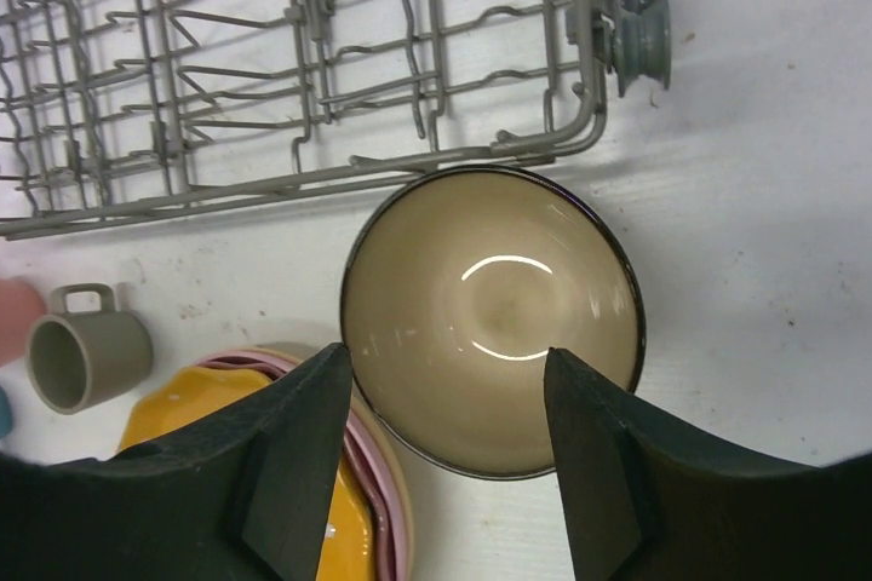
If the camera rolled a full turn around its lens axis, which side of the image would the handle be on, right or left?
left
If someone wants the gripper to touch the handle, which way, right or left, should they move it in the camera's view?
left
